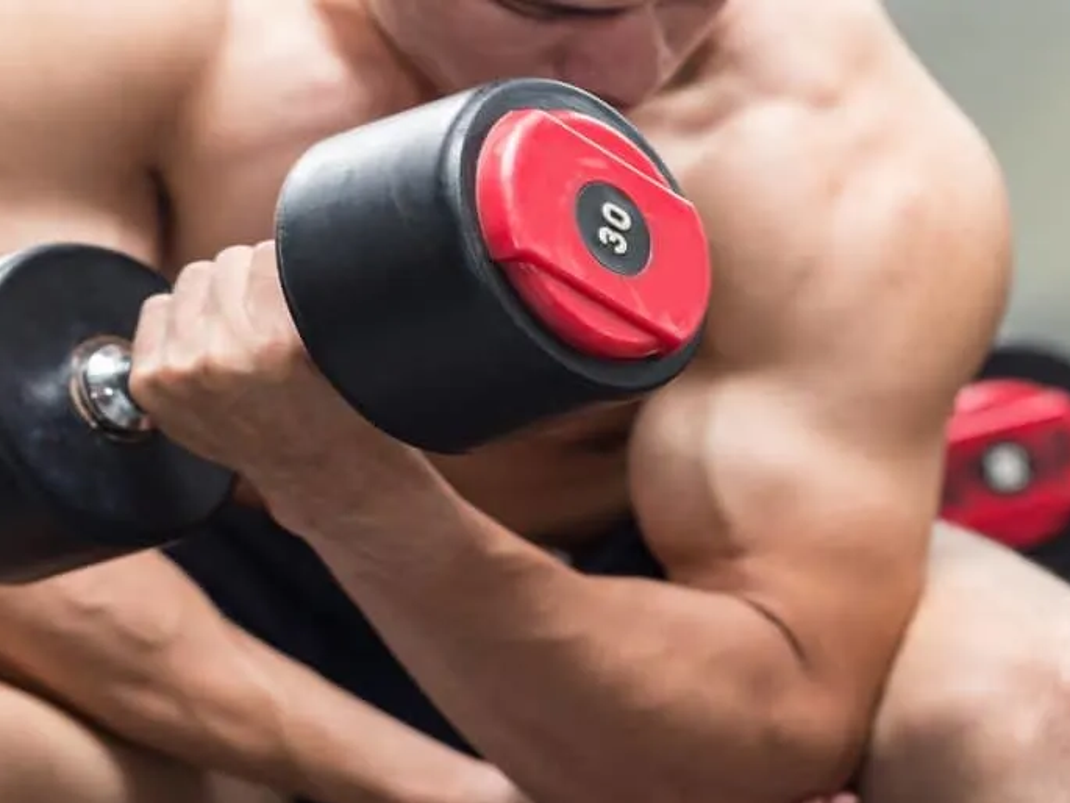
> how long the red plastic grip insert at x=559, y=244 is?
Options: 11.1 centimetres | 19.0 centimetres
11.1 centimetres
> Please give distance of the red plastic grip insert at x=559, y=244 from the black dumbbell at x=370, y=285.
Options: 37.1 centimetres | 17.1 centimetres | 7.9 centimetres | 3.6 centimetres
7.9 centimetres
